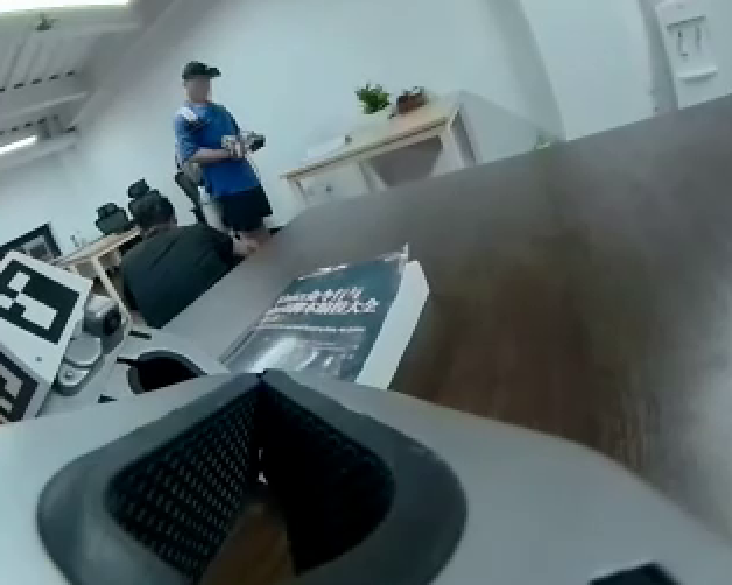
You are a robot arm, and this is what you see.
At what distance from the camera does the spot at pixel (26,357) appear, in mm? 132 mm
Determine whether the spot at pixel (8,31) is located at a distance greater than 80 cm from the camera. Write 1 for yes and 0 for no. 1
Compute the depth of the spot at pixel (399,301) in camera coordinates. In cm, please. 35 cm
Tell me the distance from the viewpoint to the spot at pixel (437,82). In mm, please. 2182 mm
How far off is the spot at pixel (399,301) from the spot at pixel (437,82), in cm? 237 cm
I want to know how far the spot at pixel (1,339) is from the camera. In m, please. 0.12 m
